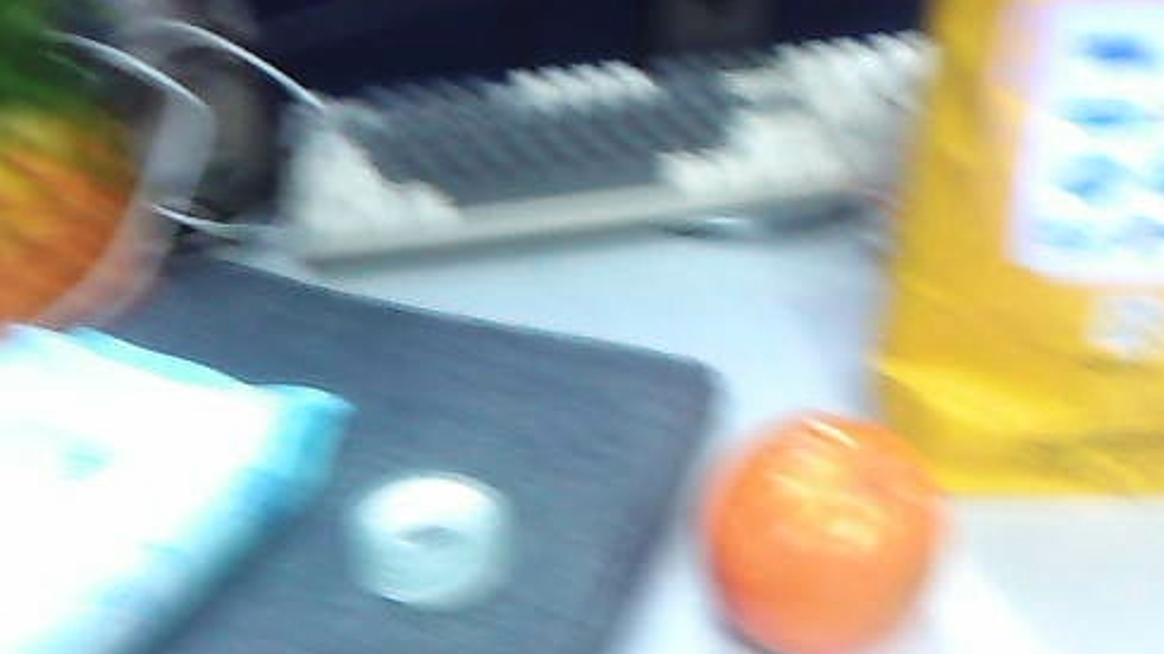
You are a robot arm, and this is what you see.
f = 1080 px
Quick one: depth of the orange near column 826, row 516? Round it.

Approximately 31 cm.

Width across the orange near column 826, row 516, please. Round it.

About 7 cm, judging by the image.

